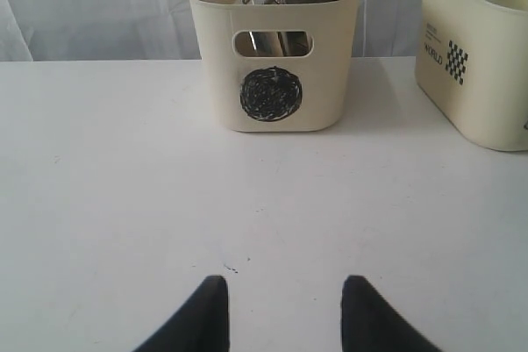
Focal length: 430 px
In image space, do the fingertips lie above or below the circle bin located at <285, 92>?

Below

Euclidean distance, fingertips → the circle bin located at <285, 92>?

About 36.5 cm

